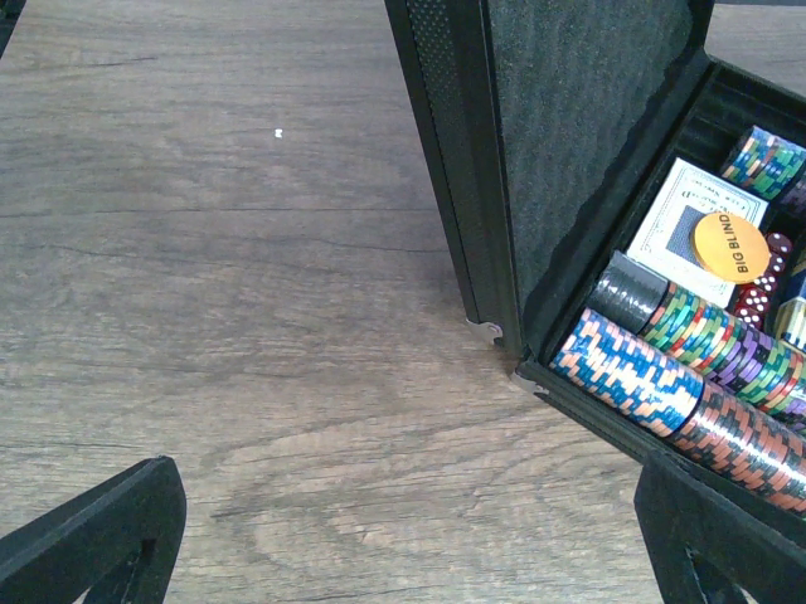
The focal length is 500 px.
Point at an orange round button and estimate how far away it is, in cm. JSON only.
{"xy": [732, 251], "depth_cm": 29.5}
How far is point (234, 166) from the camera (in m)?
0.342
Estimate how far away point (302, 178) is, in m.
0.341
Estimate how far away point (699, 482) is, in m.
0.077
